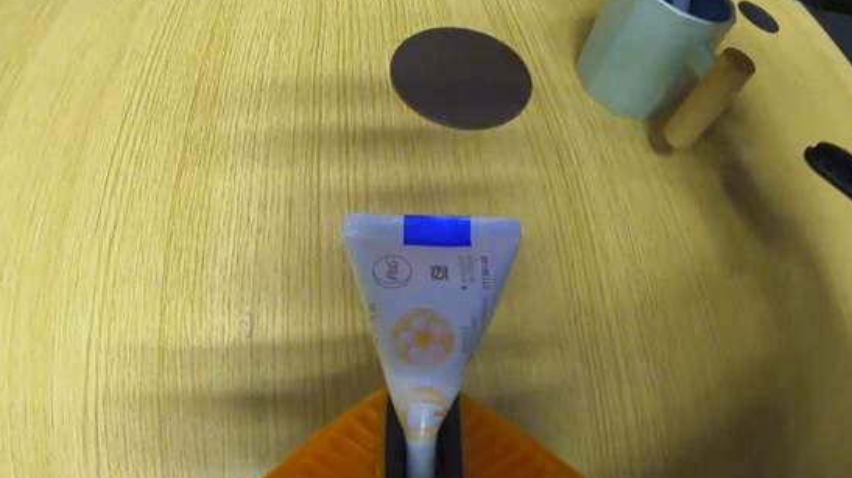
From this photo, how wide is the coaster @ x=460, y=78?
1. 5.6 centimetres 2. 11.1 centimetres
2
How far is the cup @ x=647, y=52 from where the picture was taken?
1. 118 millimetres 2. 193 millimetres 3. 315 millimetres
3
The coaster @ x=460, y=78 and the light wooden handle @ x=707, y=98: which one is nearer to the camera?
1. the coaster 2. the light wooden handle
2
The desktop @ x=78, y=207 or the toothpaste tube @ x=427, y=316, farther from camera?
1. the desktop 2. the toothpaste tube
1
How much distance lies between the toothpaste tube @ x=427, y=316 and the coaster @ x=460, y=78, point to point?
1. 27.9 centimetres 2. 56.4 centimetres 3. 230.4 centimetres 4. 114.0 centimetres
1
